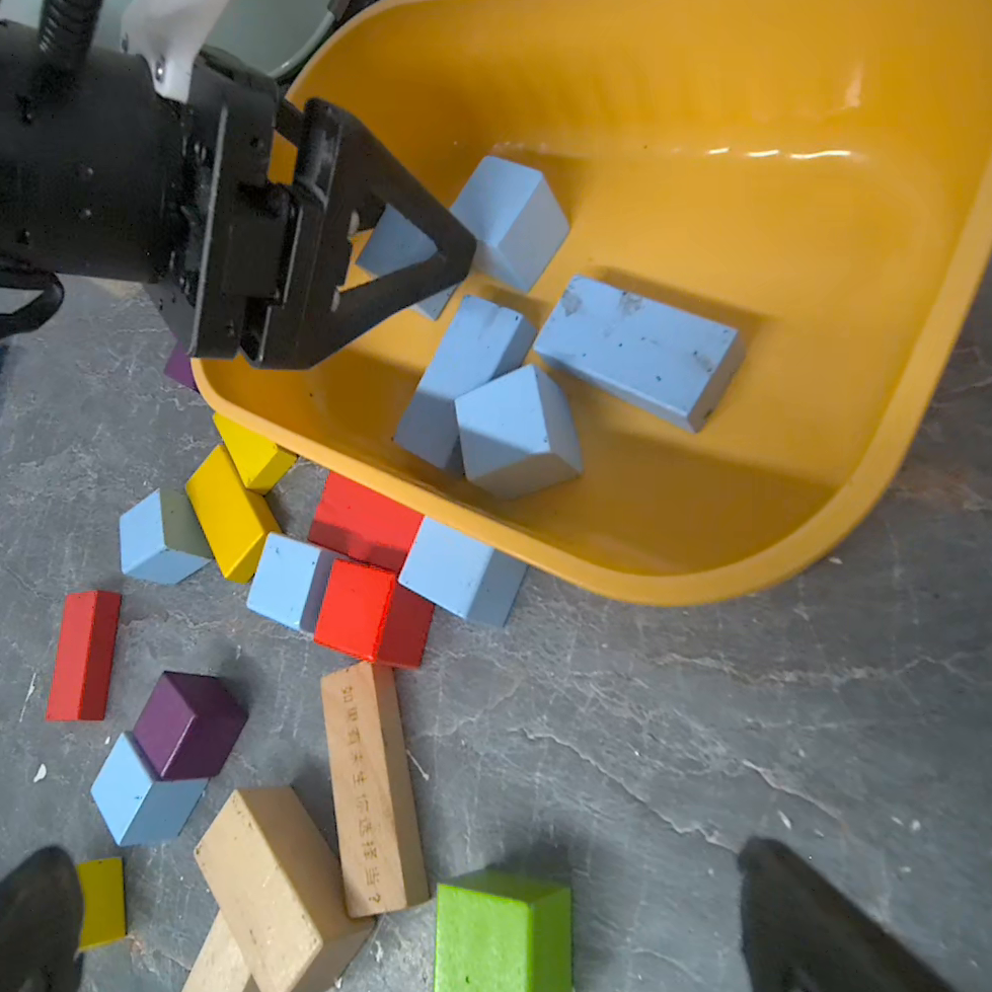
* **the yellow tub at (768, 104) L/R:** right
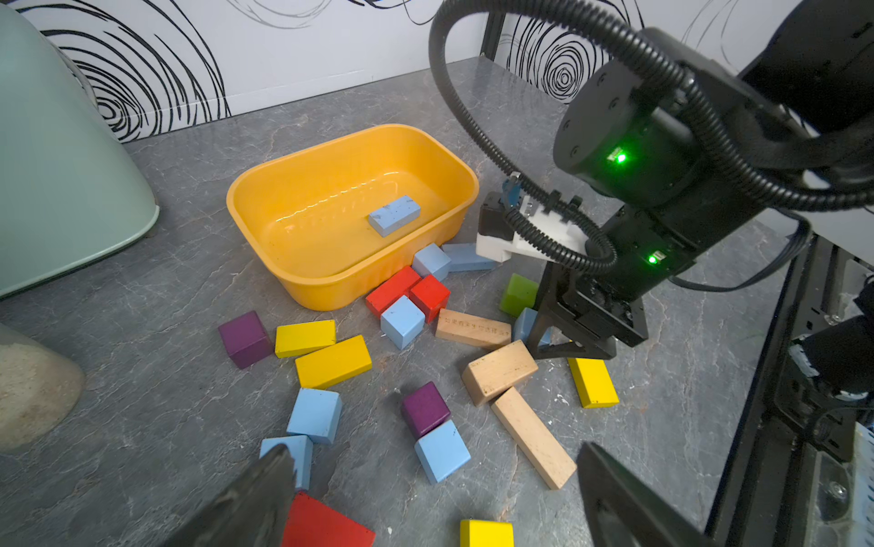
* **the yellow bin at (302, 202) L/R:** left
